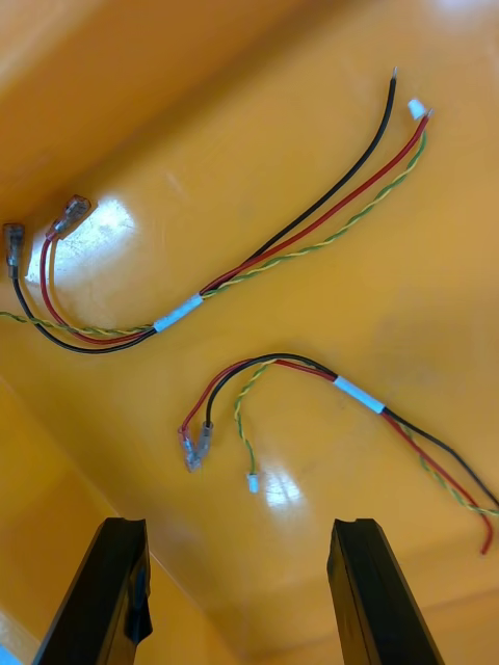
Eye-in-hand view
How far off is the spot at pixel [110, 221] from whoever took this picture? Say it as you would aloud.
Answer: one hundred fifty-nine millimetres
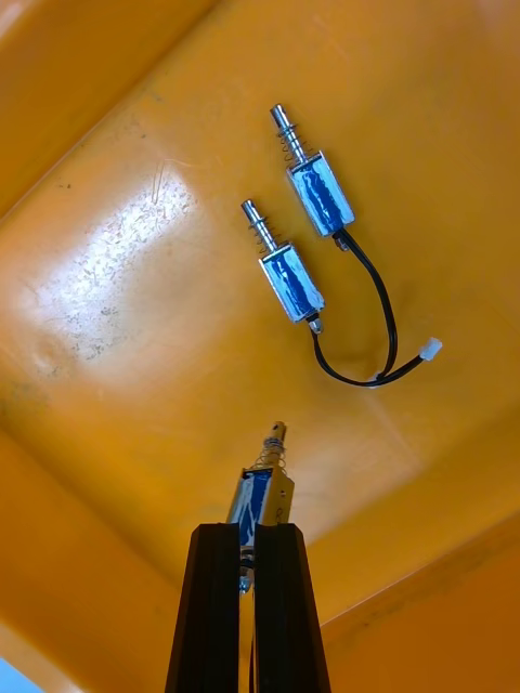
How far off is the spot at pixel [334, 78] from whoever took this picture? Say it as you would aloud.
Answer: one hundred sixty-two millimetres
